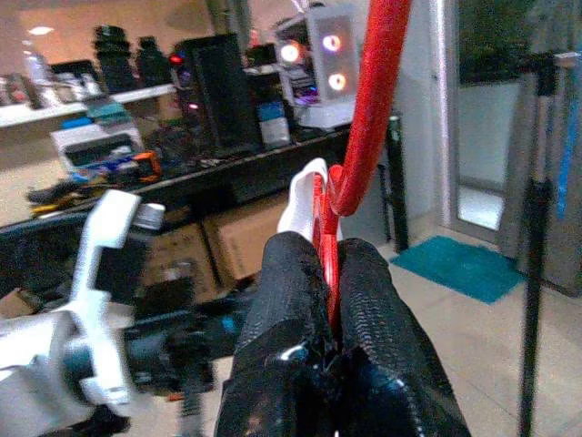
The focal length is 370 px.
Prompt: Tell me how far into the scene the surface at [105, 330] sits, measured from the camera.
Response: 6.8 inches.

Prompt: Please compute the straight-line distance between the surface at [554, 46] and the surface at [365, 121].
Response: 48.0 inches.

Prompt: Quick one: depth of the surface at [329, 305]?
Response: 2.9 inches.

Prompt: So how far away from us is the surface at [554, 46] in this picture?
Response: 38.2 inches.

